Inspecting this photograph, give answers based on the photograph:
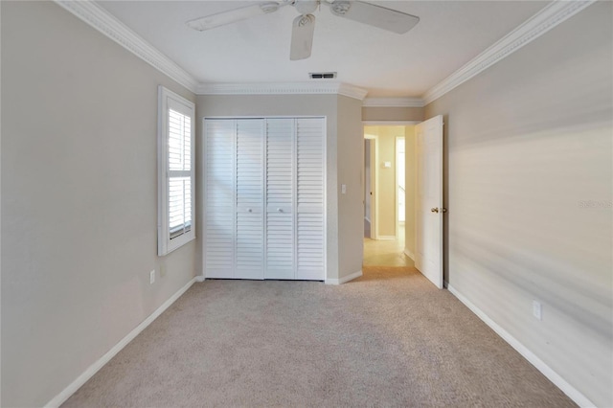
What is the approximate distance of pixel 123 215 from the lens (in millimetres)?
2266

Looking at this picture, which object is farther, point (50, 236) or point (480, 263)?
point (480, 263)

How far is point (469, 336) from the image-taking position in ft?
7.86

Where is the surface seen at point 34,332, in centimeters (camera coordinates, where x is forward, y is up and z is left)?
(156, -68, 144)

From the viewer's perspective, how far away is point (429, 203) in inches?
145

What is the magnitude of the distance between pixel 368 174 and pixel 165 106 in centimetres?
614

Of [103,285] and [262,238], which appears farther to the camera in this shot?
[262,238]

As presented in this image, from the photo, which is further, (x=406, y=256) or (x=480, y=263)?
(x=406, y=256)

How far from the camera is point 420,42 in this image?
2.37 metres

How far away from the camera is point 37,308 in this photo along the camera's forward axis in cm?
157

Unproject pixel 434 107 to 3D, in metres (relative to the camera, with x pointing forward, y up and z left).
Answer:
(3.69, 1.21, -1.60)

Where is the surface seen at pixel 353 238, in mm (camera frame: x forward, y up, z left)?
(3746, -433, -604)

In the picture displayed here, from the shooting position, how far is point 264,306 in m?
2.96

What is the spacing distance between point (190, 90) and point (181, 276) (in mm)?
2118

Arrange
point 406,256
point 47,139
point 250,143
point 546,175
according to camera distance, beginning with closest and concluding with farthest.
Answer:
point 47,139
point 546,175
point 250,143
point 406,256

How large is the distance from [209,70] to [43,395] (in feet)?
9.29

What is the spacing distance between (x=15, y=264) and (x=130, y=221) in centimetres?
91

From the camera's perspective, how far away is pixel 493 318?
2.52m

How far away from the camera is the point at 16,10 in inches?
57.3

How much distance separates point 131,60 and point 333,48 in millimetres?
1638

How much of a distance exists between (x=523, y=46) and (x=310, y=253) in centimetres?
276

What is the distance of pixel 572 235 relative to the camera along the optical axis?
1770 millimetres

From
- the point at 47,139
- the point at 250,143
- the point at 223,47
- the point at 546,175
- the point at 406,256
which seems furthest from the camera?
the point at 406,256
